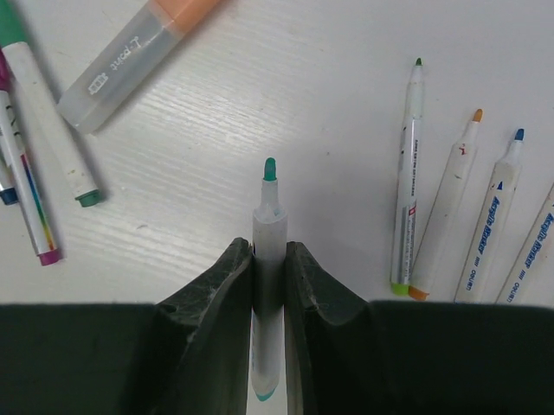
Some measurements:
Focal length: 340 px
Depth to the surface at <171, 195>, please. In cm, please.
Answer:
Roughly 19.6 cm from the viewpoint.
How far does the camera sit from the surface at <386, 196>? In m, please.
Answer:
Approximately 0.196 m.
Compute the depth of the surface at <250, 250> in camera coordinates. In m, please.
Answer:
I'd estimate 0.125 m.
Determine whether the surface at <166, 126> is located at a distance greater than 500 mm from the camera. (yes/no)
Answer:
No
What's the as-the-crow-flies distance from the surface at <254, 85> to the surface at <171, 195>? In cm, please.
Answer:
approx 7.8 cm
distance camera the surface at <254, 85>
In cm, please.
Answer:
Its depth is about 18.8 cm.
